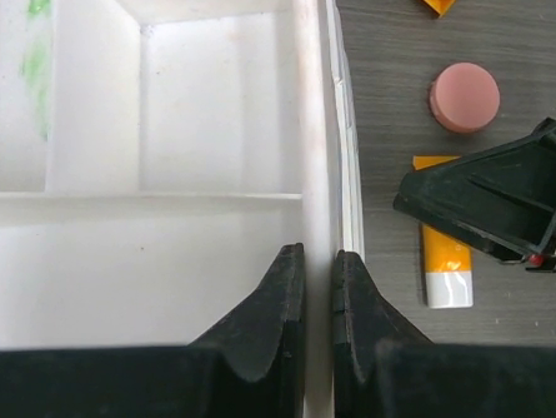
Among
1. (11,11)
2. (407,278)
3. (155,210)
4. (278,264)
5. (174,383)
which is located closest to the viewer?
(174,383)

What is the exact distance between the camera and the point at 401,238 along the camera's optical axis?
41.6cm

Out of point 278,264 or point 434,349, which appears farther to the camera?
point 278,264

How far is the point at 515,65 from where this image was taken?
44.2 cm

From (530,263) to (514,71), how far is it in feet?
0.741

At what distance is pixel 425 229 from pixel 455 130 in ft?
0.280

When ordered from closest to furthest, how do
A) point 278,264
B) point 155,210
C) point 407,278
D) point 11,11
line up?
point 278,264 < point 155,210 < point 11,11 < point 407,278

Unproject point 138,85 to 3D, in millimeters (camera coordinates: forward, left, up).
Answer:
(199, 50, 45)

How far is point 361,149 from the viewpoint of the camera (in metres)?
0.421

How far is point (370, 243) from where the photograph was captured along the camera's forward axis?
1.356 ft

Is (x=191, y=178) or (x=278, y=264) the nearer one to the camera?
(x=278, y=264)

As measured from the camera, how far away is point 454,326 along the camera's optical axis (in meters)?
0.411

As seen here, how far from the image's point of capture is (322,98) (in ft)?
0.439

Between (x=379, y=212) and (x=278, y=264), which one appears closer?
(x=278, y=264)

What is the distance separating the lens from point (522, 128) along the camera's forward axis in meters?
0.436

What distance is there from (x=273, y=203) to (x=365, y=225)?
0.247 m

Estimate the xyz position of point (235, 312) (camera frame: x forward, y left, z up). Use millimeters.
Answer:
(98, 7, -18)

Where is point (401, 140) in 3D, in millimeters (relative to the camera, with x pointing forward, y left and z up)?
(425, -100, 55)

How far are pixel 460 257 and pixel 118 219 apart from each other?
0.289 m

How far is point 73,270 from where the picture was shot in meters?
0.186

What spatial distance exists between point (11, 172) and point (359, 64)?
29.8cm

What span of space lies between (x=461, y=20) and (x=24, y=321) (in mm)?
402

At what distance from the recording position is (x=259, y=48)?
19.6cm
